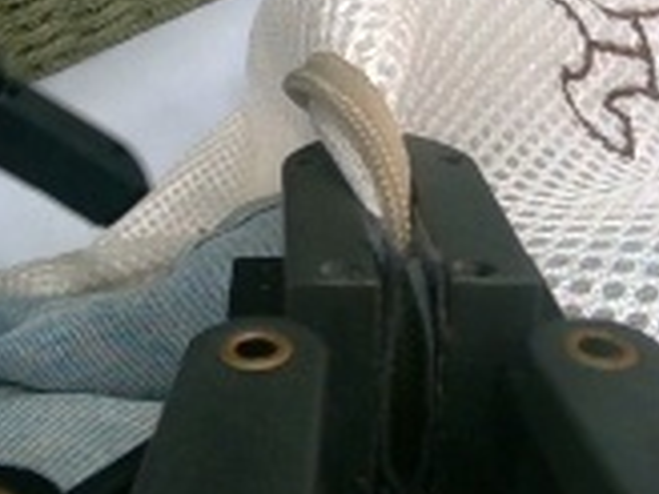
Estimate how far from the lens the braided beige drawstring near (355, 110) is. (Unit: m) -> around 0.111 m
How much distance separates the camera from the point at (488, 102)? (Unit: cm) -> around 17.8 cm
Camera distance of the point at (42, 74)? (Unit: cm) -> around 32.2 cm
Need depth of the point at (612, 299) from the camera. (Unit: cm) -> around 14.5 cm
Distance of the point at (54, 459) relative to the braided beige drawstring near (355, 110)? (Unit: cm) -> around 7.9 cm
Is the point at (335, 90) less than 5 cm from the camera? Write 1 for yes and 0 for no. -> 0
